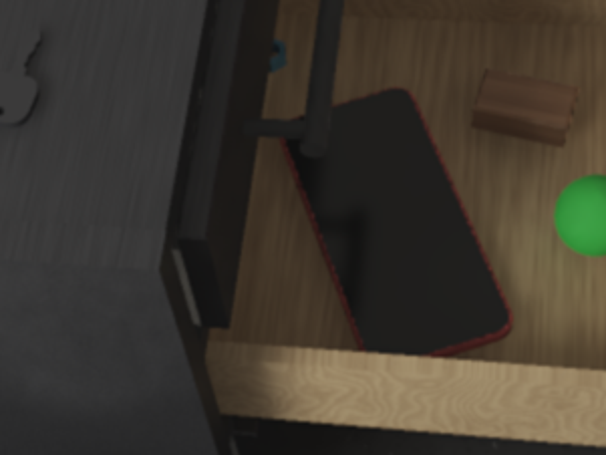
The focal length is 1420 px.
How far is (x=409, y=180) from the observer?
2.387ft

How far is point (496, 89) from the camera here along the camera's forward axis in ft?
2.424

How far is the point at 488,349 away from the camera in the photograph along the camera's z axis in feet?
2.252

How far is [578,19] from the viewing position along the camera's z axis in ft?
2.543

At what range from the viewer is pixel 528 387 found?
2.018ft

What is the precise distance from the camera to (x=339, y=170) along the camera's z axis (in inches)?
28.88

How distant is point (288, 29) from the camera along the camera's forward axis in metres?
0.792

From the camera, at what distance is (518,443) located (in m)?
0.783
